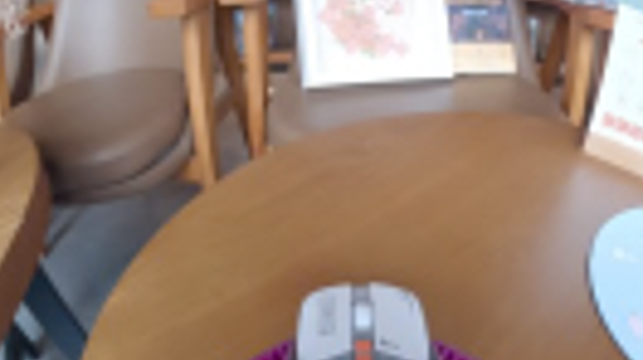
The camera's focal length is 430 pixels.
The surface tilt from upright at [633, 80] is 1°.
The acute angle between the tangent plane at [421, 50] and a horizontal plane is 58°.
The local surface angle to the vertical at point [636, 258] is 90°.
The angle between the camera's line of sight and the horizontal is 36°.
